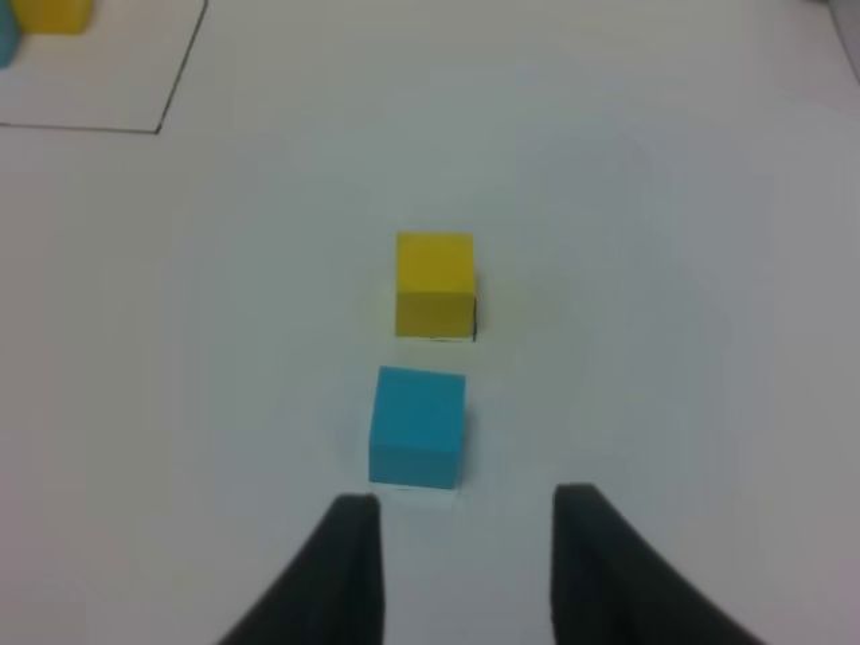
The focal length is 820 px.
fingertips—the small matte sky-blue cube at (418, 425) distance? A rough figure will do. approx 25 centimetres
